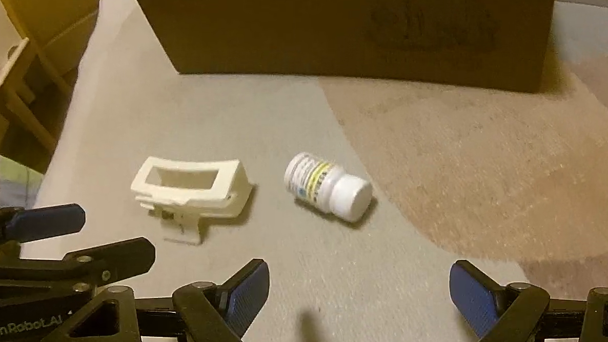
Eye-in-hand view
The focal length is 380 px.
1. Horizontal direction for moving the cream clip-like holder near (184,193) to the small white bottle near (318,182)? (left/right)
Right
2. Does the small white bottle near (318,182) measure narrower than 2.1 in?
Yes
